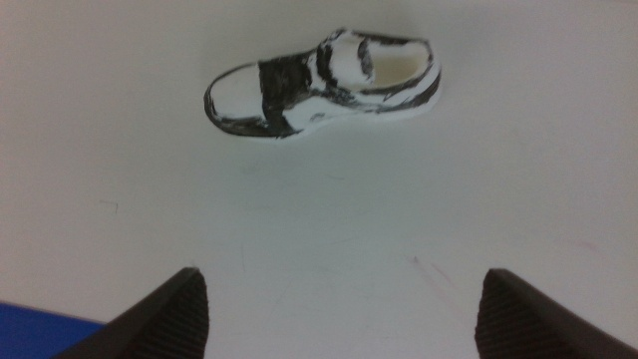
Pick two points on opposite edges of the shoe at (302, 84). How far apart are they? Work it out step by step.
True size ~ 16.0 cm
Endpoints: (205, 101), (439, 62)
Size in pixels = sqrt((439 - 205)**2 + (101 - 62)**2) = 237 px
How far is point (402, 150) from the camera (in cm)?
32.9
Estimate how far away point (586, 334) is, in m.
0.084
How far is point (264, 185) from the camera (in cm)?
33.5
